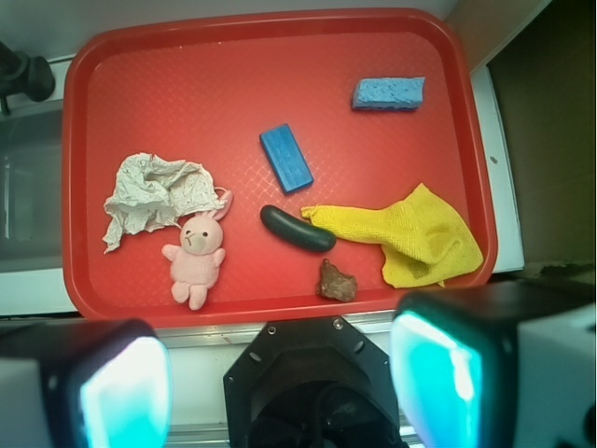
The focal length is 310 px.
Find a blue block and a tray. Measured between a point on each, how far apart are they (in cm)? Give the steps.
Blue block: pixel (285, 158), depth ~ 27.9 cm
Tray: pixel (187, 83), depth ~ 30.2 cm
Difference across the image ~ 12.7 cm
Depth difference = 30.2 - 27.9 = 2.3 cm
Total distance = sqrt(difference across the image**2 + depth difference**2) = sqrt(12.7**2 + 2.3**2) = 12.9 cm
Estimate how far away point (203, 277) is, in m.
0.266
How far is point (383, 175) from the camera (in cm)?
29.7
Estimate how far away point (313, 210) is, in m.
0.283
